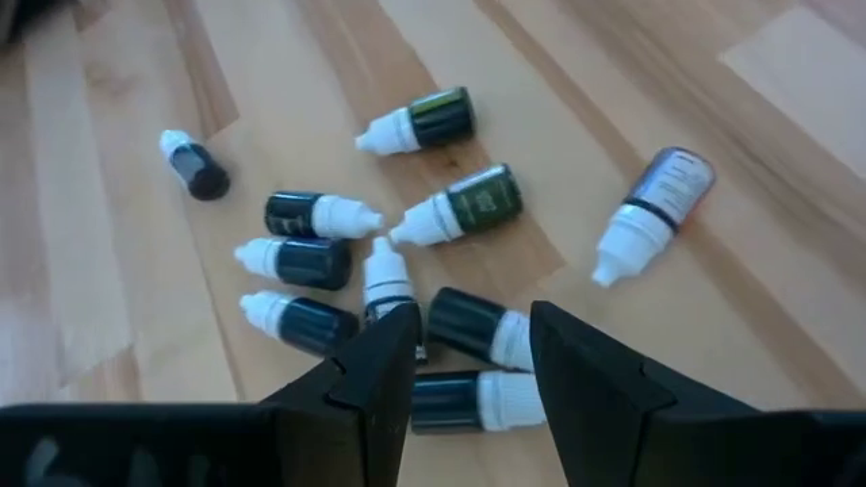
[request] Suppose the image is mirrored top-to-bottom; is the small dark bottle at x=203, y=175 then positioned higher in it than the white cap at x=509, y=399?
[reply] No
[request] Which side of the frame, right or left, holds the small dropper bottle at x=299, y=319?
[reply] Left
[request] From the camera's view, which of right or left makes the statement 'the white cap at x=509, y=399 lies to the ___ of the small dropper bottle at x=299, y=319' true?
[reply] Right
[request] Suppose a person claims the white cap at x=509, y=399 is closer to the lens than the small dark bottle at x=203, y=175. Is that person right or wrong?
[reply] Right
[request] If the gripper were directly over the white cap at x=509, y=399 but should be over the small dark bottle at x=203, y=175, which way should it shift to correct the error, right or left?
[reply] Left
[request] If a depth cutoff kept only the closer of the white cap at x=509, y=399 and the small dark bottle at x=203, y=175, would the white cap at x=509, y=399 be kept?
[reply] Yes
